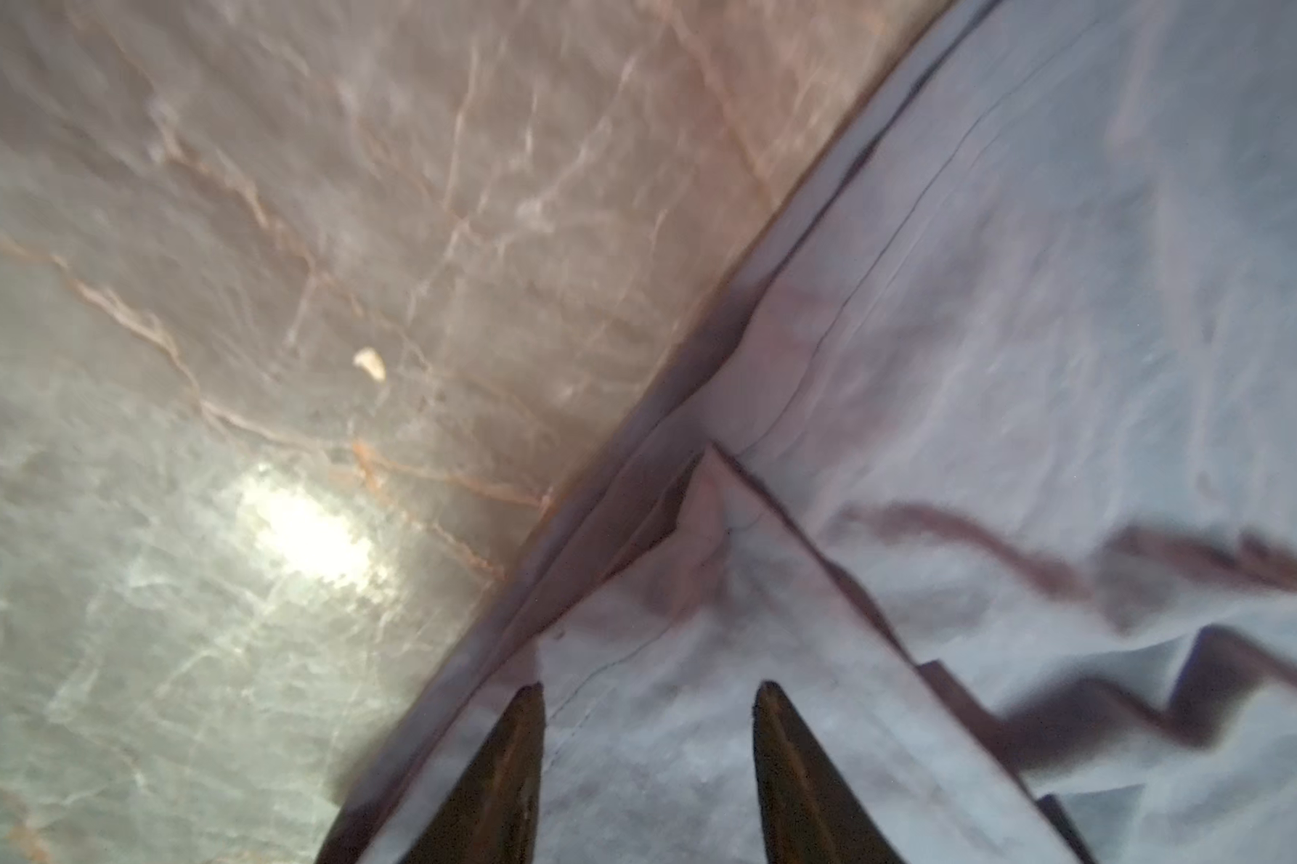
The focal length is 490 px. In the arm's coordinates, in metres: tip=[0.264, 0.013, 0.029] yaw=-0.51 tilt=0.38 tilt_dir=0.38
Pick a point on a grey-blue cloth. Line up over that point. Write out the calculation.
Grey-blue cloth: pixel (951, 461)
Spot straight below the gripper: (623, 653)
Error right in the image ≈ 0.087 m
Error up in the image ≈ 0.037 m
Image right, in the arm's axes = (cos(yaw), sin(yaw)) = (cos(-0.51), sin(-0.51)) = (0.873, -0.488)
Image up, in the arm's axes = (-sin(yaw), cos(yaw)) = (0.488, 0.873)
Move = error right × image right + error up × image up = 0.087 × (0.873, -0.488) + 0.037 × (0.488, 0.873) = (0.094, -0.010) m
New position = tip + move = (0.264, 0.013) + (0.094, -0.010) = (0.358, 0.003) m
Distance to move = √(0.094² + (-0.010)²) = 0.095 m
Lined up to begin with (within 0.02 m)? 0.095 ≥ 0.02, so no
